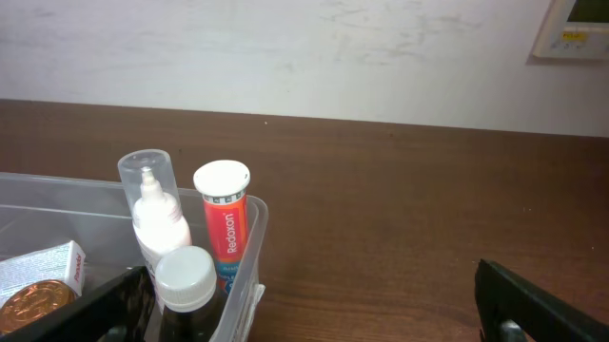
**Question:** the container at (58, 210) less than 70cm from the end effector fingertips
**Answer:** Yes

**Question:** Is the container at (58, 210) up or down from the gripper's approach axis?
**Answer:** To aim directly at the container at (58, 210), the end effector must shift, in its own frame, down.

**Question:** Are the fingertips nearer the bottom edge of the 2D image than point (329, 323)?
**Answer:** No.

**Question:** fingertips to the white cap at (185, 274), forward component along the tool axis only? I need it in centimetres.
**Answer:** The forward offset of the white cap at (185, 274) from the gripper's fingertips along the gripper's pointing direction is 5.0cm.

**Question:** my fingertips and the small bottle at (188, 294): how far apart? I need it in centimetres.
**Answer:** Distance from the claw tips to the small bottle at (188, 294) is estimated at 8.7cm.

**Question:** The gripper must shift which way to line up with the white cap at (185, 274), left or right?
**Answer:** The white cap at (185, 274) is positioned to the gripper's left.

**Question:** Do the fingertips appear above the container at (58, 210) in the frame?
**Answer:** No.

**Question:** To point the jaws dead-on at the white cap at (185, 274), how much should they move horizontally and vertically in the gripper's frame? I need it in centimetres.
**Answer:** To center the white cap at (185, 274) on the tool axis, the gripper moves 6.0cm to the left and 4.4cm down.

